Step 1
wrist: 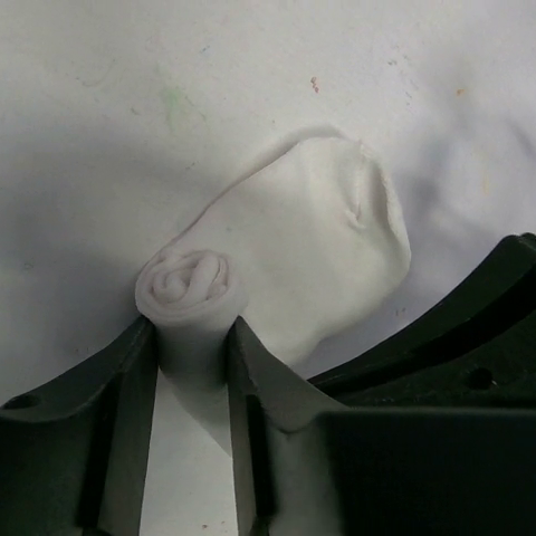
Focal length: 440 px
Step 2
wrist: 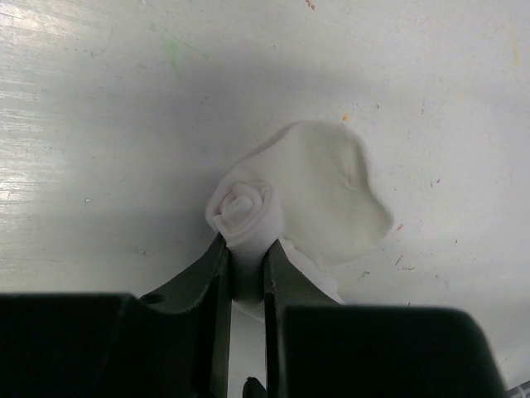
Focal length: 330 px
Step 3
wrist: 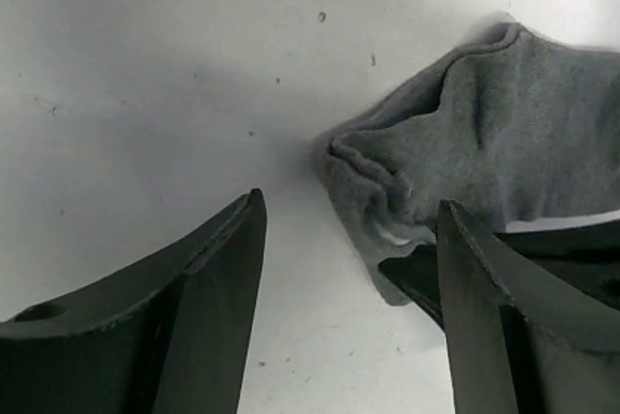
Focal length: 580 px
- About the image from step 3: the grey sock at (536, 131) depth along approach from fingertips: 3.4 inches
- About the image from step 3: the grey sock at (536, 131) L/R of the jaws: right
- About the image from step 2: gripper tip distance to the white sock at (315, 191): 2.0 inches
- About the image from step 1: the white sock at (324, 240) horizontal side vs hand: right
